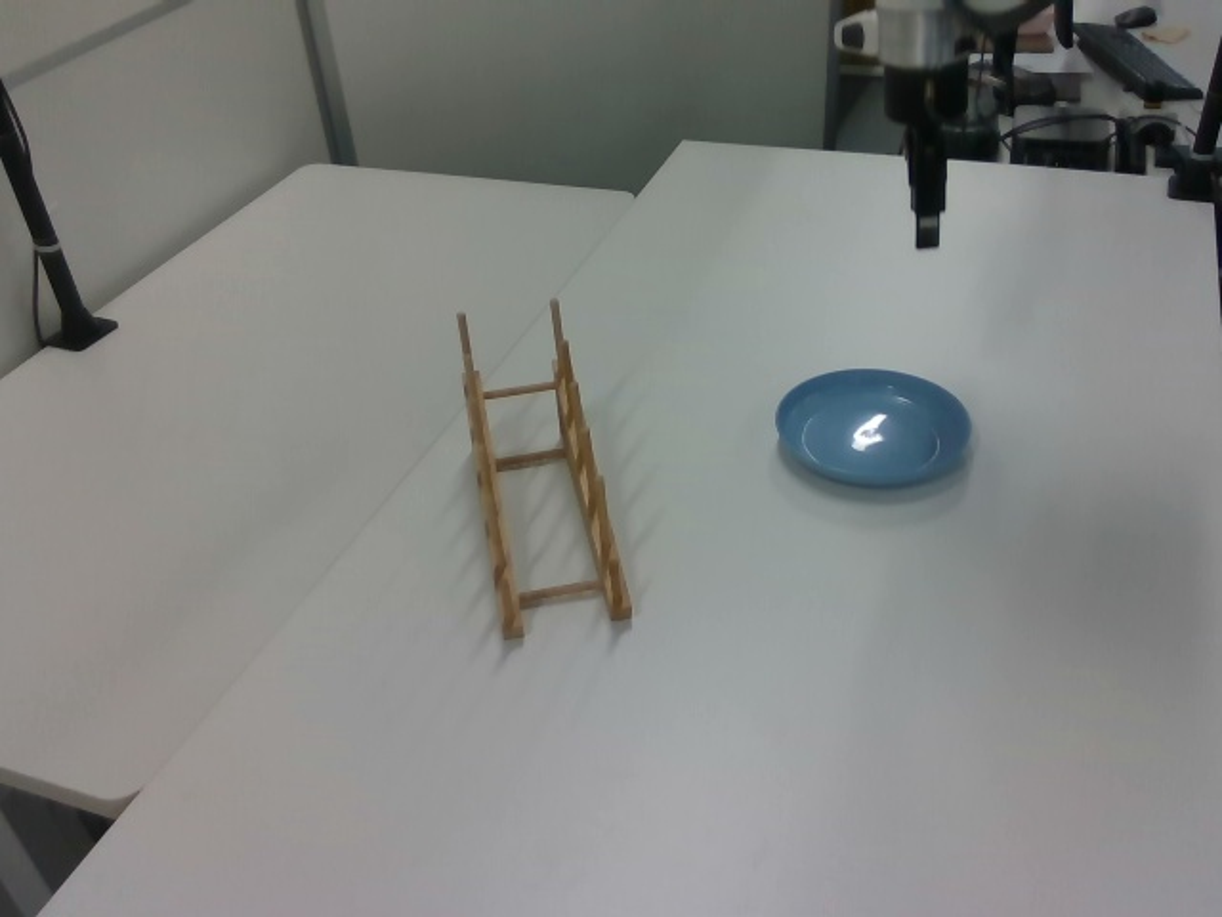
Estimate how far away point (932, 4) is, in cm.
99.0
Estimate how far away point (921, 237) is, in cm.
110.7
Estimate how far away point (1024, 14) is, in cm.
88.7
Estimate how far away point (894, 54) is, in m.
1.028
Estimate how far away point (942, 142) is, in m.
1.083
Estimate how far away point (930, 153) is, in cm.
104.2
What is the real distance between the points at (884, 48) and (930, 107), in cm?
6.7
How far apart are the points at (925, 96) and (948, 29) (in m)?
0.061
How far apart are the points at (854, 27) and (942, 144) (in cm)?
13.4
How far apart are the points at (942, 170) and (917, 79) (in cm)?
8.4
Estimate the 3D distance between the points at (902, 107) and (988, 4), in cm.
17.8
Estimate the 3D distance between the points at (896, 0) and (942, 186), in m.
0.165
